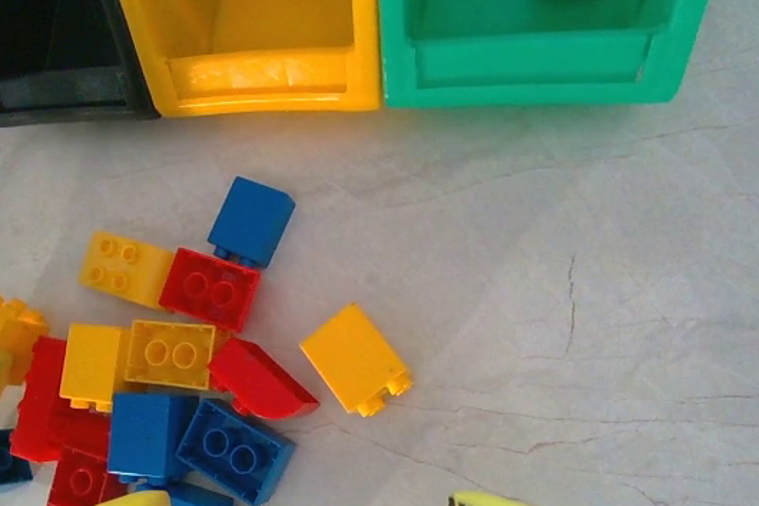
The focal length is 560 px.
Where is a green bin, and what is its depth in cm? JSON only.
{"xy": [521, 78], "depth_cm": 23.9}
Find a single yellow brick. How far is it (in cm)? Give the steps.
Position in the image: (357, 357)
Edge pixels: (326, 386), (387, 340)
Apparent span = sqrt((387 - 326)^2 + (386 - 340)^2) = 76 px
Physical span: about 3.3 cm
Distance from the camera = focal length * physical span / apparent span = 560 * 3.3 / 76 = 24.3 cm
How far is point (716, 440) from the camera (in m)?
0.23
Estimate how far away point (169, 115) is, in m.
0.30
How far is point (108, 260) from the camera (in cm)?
30.7
